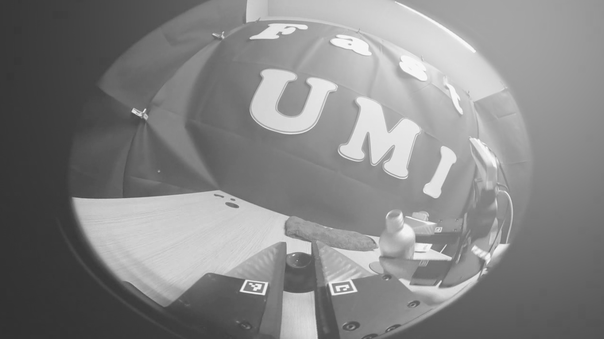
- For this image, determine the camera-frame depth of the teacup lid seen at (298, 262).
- 11.6cm.
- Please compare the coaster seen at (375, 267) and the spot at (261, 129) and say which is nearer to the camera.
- The coaster seen at (375, 267).
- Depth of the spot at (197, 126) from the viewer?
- 53.8cm.
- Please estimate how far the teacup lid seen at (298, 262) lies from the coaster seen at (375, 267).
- 33.2cm.
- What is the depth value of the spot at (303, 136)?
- 57.7cm.
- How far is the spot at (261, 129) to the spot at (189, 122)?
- 35.2cm.
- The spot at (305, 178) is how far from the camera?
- 58.8cm.
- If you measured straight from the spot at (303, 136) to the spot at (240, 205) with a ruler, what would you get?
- 39.0cm.
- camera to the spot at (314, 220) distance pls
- 60.1cm.
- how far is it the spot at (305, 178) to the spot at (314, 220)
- 20.3cm.
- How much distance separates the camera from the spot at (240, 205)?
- 55.1cm.
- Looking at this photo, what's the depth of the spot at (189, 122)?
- 52.3cm.
